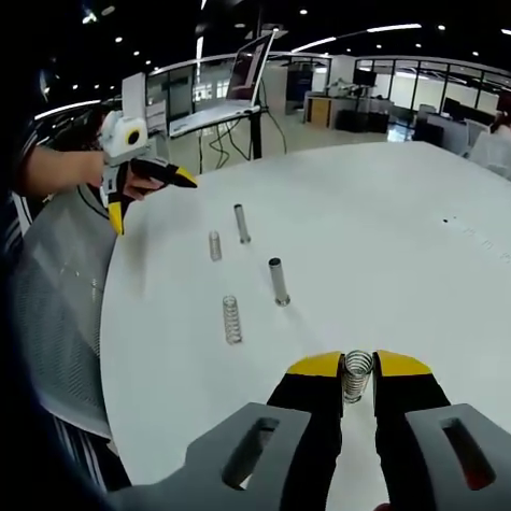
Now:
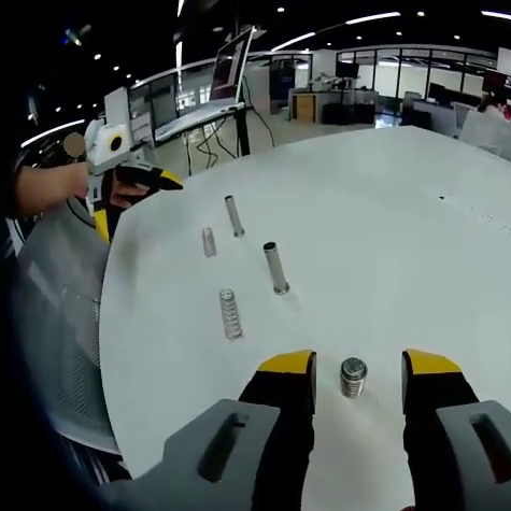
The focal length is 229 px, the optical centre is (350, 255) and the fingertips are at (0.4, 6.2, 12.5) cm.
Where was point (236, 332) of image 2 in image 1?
[236, 337]
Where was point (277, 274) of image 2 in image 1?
[279, 288]
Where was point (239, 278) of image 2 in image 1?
[242, 285]
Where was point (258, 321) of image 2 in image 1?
[258, 329]
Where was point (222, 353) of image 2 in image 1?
[221, 357]
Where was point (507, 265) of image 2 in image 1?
[502, 294]
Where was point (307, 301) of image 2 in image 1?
[306, 314]
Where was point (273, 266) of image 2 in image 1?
[277, 279]
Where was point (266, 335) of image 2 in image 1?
[265, 342]
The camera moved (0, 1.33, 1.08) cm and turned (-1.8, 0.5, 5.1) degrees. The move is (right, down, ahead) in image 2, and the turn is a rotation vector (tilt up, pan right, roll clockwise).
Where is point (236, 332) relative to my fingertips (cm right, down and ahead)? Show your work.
Same point in image 1: (236, 337)
Lens distortion: too large to triangulate
Depth by eye ≈ 18.2 cm
Right of the camera ≈ -10.4 cm
Down from the camera ≈ 7.0 cm
Offset = (right, down, depth) − fingertips = (-10.4, 7.0, 18.2) − (0.4, 6.2, 12.5) = (-10.8, 0.8, 5.7) cm
Would the fingertips close on that exact spot? no
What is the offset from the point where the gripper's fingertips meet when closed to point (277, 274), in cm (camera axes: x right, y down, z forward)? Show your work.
Same point in image 1: (279, 288)
Lens distortion: small
Without the rotation = (279, 288) rotated by (1.8, -0.5, -5.1) degrees = (280, 287)
Shift in y = 287 − 274 = 13 px
Pixels from centre = 287 − 255 = 32 px
Depth = (focal length × move down − pixels from centre × move ahead) ÷ shift = (229 × 1.33 − 32 × 1.08) ÷ 13 = (304.57 − 34.56) ÷ 13 = 270.01 ÷ 13 = 20.8 cm
Right of the camera ≈ -6.9 cm
Down from the camera ≈ 1.8 cm
Offset = (right, down, depth) − fingertips = (-6.9, 1.8, 20.8) − (0.4, 6.2, 12.5) = (-7.3, -4.4, 8.3) cm
Would the fingertips close on that exact spot? no
